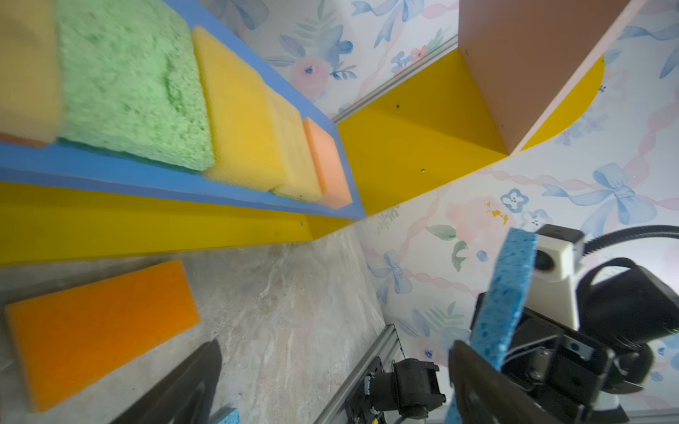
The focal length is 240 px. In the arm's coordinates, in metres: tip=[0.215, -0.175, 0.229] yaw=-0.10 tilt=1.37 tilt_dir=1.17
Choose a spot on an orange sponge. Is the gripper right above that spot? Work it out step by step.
Orange sponge: at (99, 322)
Spot straight below the gripper: (93, 404)
Error right in the image ≈ -0.030 m, ignoring height (the point only appears right of the landing spot because of the viewpoint)
Error up in the image ≈ 0.046 m
Image right, in the arm's axes = (cos(yaw), sin(yaw)) = (cos(-0.10), sin(-0.10)) = (0.995, -0.100)
Image up, in the arm's axes = (-sin(yaw), cos(yaw)) = (0.100, 0.995)
Move = error right × image right + error up × image up = -0.030 × (0.995, -0.100) + 0.046 × (0.100, 0.995) = (-0.025, 0.049) m
Goal = tip + move = (0.215, -0.175) + (-0.025, 0.049) = (0.190, -0.126) m
Length of the move = √((-0.025)² + 0.049²) = 0.055 m
Lined up (within 0.02 m)? 0.055 ≥ 0.02, so no
